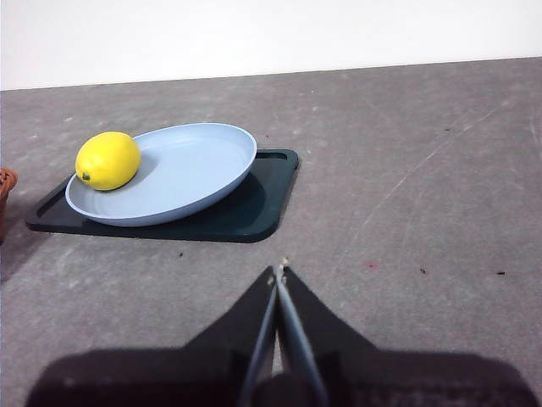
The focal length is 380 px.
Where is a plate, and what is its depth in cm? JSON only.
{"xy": [195, 163], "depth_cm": 44.5}
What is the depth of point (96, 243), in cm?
35.8
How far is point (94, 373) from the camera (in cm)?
5.3
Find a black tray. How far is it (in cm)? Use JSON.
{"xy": [246, 216], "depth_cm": 35.6}
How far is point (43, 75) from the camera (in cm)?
85.0
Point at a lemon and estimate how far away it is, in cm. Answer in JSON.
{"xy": [107, 160], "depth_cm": 39.1}
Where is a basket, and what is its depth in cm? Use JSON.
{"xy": [8, 177], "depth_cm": 35.2}
